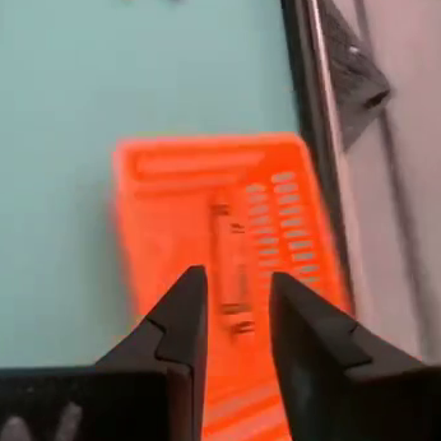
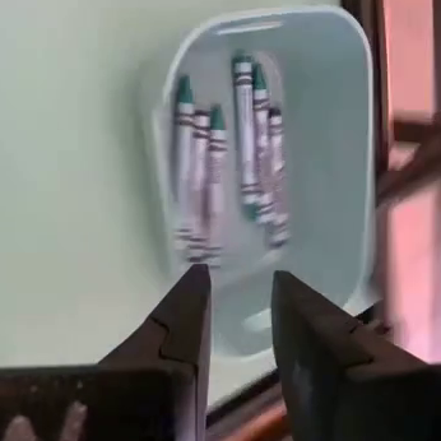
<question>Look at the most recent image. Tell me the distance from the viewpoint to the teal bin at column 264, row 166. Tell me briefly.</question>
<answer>9.7 inches.</answer>
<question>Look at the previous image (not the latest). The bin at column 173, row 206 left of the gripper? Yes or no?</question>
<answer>Yes</answer>
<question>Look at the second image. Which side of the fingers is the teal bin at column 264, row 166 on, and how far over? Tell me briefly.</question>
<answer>0.9 inches to the right, roughly.</answer>
